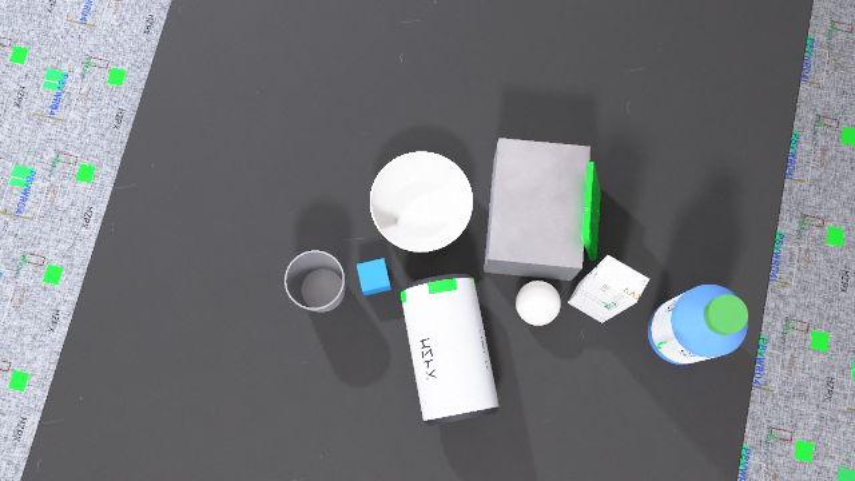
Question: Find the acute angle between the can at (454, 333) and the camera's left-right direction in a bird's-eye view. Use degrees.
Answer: 80°

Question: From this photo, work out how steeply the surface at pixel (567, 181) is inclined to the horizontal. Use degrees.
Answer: 0°

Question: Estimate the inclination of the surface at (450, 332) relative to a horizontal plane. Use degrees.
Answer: 6°

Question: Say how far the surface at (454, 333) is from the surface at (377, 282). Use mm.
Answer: 93 millimetres

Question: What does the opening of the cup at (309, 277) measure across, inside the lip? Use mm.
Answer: 49 millimetres

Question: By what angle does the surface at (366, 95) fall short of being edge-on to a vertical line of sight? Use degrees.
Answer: 90°

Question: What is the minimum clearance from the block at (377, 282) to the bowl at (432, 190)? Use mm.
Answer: 15 millimetres

